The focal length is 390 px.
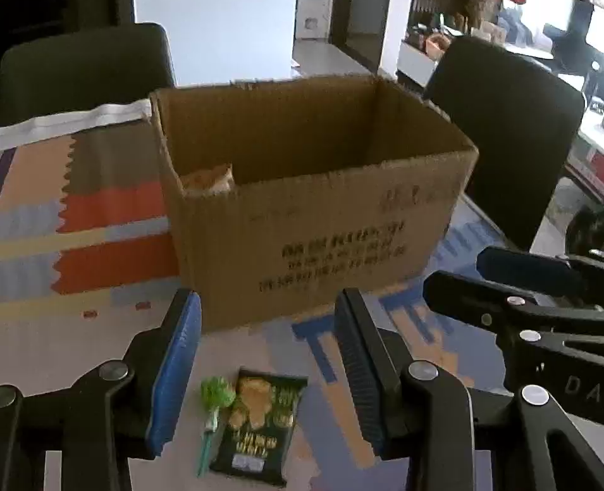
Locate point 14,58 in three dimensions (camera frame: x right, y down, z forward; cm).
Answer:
(-55.8, -35.1, 53.9)

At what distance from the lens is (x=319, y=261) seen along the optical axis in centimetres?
28.9

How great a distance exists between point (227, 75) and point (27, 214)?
3.788 feet

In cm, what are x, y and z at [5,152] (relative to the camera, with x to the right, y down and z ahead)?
(-45.3, -13.0, 45.6)

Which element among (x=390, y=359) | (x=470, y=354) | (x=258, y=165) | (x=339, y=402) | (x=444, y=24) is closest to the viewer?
(x=390, y=359)

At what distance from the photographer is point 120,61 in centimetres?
63.3

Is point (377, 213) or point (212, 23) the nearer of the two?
point (377, 213)

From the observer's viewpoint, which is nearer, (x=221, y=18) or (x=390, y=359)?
(x=390, y=359)

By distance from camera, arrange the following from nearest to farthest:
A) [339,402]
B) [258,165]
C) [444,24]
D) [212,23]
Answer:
1. [339,402]
2. [258,165]
3. [212,23]
4. [444,24]

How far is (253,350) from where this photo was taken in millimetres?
306

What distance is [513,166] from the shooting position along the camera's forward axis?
70.3cm

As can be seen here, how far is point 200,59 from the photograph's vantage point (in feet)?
4.15

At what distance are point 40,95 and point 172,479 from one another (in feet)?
2.34

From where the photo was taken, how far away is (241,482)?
0.753 feet

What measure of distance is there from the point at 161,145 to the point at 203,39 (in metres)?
1.21

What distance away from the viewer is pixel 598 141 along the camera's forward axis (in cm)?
153.2

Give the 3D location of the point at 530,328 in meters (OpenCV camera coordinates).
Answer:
(0.077, 0.029, 0.112)

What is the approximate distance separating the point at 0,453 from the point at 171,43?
55.56 inches

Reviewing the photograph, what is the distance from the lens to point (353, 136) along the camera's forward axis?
399 millimetres

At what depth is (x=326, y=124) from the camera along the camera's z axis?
1.229ft

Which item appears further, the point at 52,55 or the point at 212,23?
the point at 212,23

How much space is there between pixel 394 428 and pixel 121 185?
0.45 metres

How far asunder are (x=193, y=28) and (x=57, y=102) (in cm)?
75.2
